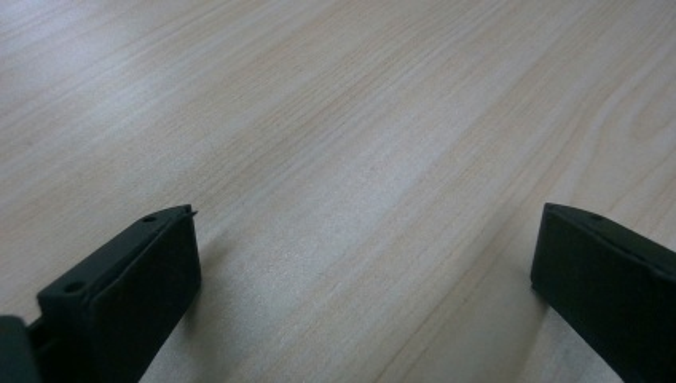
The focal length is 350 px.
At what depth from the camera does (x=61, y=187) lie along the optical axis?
0.112 meters

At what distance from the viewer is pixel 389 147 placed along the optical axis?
0.393 feet

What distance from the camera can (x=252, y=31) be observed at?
5.71 inches

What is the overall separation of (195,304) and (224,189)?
36mm

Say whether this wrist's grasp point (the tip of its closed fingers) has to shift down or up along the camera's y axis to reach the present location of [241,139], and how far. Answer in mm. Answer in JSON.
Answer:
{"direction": "up", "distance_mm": 26}

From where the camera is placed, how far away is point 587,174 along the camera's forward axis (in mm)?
116

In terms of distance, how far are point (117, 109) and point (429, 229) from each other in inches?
4.67

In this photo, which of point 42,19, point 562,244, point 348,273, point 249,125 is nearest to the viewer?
point 562,244

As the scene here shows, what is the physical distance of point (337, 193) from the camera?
0.367 ft

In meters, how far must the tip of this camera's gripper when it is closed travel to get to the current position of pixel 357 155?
0.021

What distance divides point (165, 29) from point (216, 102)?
48 millimetres

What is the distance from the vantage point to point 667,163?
118 mm

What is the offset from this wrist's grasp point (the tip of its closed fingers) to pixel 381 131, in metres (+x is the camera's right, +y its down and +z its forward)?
(0.006, -0.029, 0.009)

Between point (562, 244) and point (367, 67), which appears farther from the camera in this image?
point (367, 67)

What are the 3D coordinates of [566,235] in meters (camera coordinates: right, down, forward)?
(0.050, 0.009, 0.075)

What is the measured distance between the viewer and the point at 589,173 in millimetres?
116

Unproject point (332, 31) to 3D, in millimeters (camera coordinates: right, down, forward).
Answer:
(-2, -68, 145)

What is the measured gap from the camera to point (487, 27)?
0.148 m

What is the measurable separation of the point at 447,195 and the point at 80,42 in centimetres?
15.8

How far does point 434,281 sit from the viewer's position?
10.0 centimetres

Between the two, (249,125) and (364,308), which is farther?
(249,125)

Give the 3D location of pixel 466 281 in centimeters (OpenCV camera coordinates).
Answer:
(3.7, 2.6, 10.0)

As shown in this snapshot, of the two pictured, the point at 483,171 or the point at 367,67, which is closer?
the point at 483,171

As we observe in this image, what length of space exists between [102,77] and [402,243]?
129 mm

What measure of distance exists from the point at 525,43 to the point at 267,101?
11.0 cm

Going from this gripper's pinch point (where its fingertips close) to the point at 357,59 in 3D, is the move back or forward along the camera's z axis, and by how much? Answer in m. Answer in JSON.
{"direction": "forward", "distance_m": 0.025}

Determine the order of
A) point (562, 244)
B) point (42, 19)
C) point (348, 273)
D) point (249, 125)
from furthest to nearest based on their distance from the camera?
point (42, 19) > point (249, 125) > point (348, 273) > point (562, 244)
